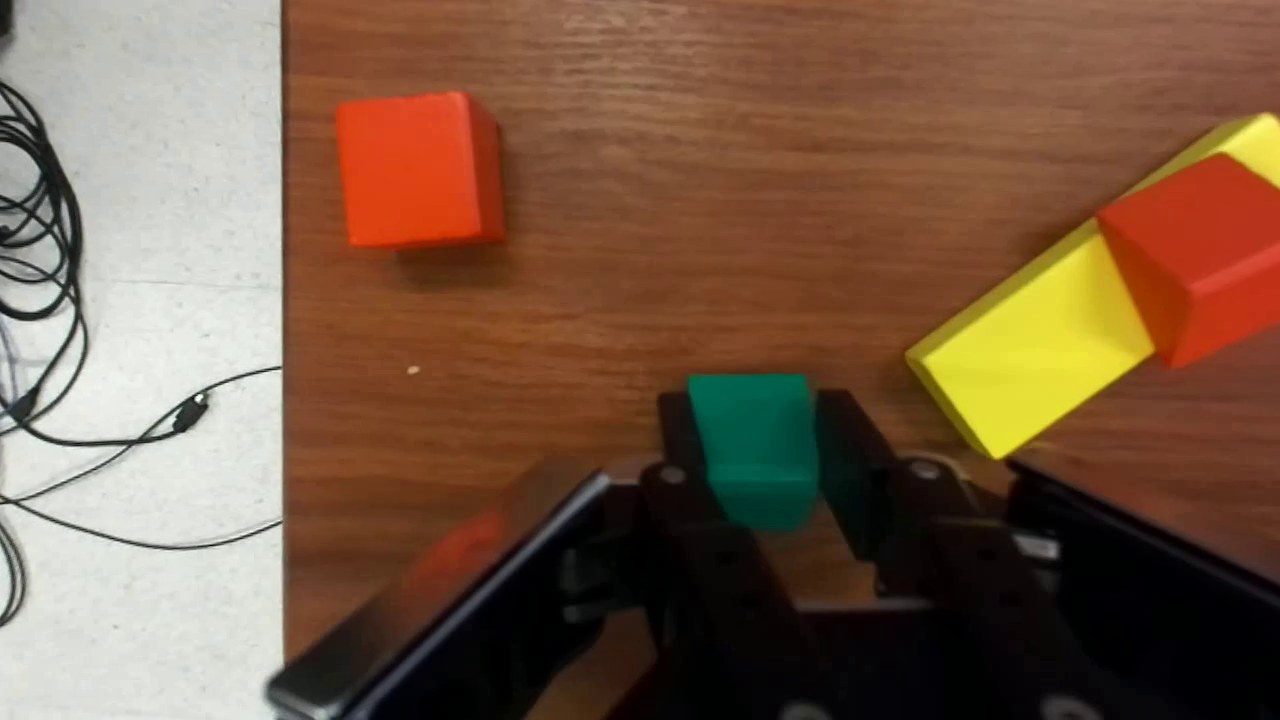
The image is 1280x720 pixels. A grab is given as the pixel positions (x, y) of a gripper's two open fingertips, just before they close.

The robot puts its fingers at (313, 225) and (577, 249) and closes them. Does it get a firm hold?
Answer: Yes

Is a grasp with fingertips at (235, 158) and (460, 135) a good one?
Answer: No

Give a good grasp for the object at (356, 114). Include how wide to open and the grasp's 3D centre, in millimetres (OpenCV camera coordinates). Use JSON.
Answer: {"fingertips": [[338, 191], [549, 175]], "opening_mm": 52, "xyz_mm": [-47, -42, 177]}

